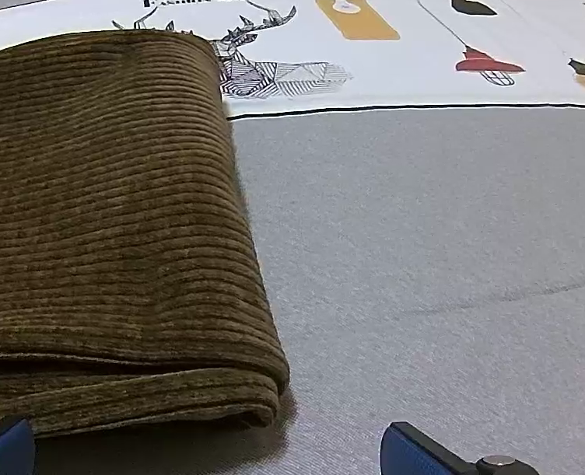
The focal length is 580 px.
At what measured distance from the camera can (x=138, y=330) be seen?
206 millimetres

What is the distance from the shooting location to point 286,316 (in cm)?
29.2

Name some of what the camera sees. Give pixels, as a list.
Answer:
- white deer-and-lamp printed band (485, 54)

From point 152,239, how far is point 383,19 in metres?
0.459

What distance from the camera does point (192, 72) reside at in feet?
1.112

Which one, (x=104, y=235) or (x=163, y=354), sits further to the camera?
(x=104, y=235)

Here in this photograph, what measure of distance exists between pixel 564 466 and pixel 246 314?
16.7cm

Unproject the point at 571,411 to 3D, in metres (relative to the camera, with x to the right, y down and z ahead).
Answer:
(0.143, 0.083, 0.261)

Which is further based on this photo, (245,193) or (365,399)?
(245,193)

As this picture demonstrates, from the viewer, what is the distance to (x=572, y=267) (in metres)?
0.338

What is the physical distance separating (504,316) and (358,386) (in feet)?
0.320

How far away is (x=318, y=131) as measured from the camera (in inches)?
16.57

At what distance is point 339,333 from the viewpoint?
0.943 ft

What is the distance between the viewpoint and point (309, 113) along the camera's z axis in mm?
441

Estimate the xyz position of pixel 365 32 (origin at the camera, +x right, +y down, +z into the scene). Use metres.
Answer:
(0.078, -0.210, 0.571)

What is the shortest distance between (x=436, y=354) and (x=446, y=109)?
0.251 m

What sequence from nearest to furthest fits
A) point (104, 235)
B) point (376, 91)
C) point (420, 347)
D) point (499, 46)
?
point (104, 235) → point (420, 347) → point (376, 91) → point (499, 46)

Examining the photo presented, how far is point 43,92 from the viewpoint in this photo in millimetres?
325
